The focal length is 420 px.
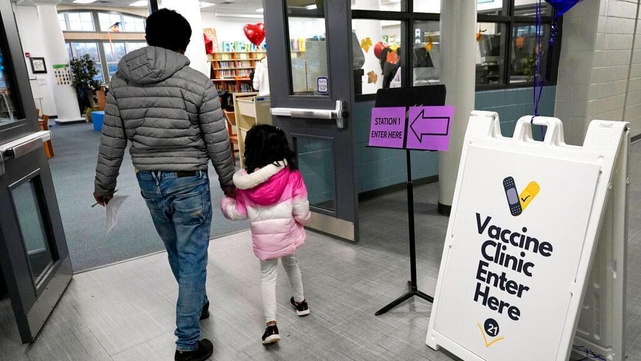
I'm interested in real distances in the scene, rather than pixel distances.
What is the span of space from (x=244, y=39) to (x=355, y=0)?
472 inches

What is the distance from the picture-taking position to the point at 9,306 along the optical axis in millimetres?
2602

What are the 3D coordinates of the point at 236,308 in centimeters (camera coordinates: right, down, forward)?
(-48, 73, 243)

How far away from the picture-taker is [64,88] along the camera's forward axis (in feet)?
40.7

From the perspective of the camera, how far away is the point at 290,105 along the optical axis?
343 centimetres

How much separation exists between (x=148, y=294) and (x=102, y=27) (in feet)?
48.4

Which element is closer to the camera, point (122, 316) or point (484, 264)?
point (484, 264)

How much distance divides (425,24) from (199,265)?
353cm

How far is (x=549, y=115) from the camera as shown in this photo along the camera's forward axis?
17.9 feet

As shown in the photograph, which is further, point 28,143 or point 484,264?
point 28,143

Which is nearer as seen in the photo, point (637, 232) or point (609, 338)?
point (609, 338)

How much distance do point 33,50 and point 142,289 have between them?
13627 mm

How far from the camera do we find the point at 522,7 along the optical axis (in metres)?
5.16

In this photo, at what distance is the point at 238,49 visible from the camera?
14773 millimetres

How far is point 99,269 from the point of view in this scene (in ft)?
9.96

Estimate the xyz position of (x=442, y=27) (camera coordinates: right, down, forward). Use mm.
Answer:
(1021, -1272, 3543)

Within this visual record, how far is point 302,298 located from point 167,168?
1.02 m

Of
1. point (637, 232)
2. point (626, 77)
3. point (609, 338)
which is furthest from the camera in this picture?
point (626, 77)

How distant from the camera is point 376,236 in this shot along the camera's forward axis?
3.39 meters

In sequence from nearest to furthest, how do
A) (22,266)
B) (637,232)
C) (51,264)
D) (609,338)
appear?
(609,338), (22,266), (51,264), (637,232)

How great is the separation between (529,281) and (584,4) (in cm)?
453

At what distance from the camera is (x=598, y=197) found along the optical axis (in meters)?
1.44

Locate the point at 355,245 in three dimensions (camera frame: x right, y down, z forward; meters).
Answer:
(0.26, 0.49, 3.23)
